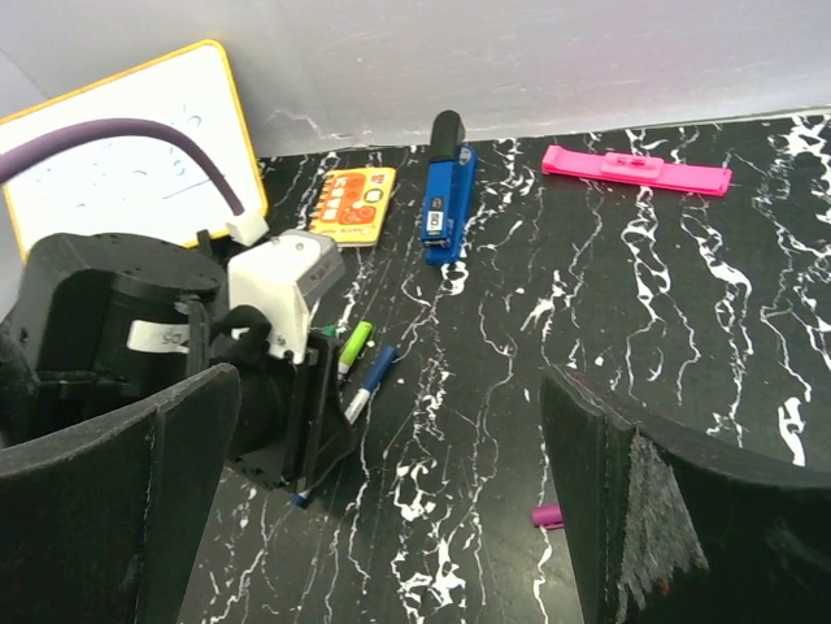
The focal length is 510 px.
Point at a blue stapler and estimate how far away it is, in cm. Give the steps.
Pixel: (451, 174)
Opposite edges: (442, 264), (457, 113)
Size in the image = sqrt((457 - 442)**2 + (264 - 113)**2) = 152 px
Physical size ~ 15.0 cm
Distance from the camera = focal length * physical size / size in the image = 510 * 15.0 / 152 = 50.3 cm
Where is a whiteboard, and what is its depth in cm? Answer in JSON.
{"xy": [136, 185], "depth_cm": 56.2}
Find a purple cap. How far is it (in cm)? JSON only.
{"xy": [547, 516], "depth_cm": 32.4}
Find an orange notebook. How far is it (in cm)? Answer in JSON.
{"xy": [353, 202], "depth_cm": 53.7}
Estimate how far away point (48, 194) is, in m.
0.58
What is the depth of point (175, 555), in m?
0.11
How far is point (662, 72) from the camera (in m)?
0.47
